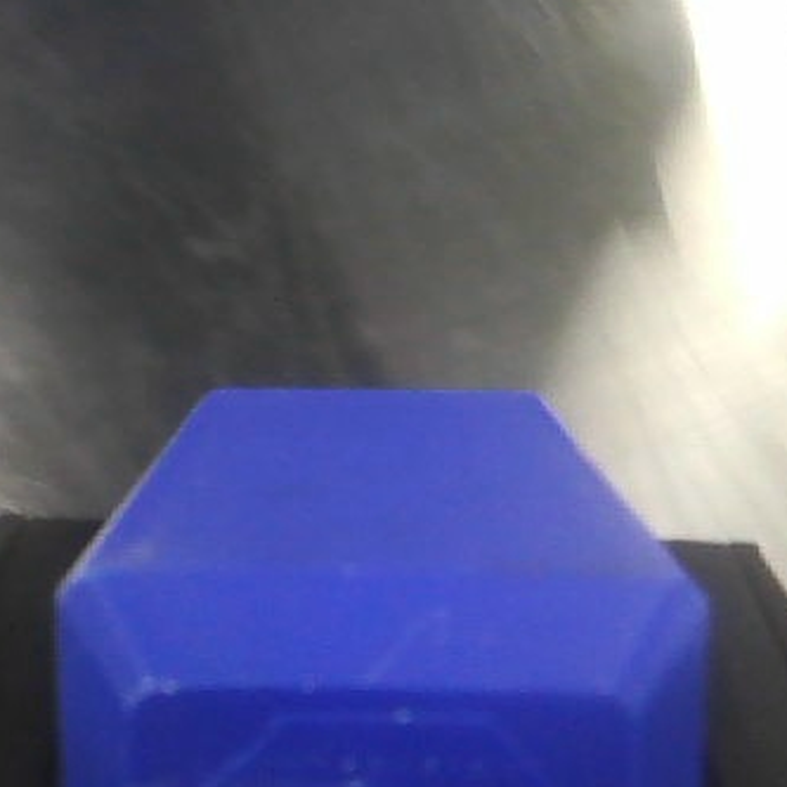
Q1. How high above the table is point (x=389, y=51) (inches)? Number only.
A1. 0.0

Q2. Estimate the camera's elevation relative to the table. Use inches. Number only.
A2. 10.2

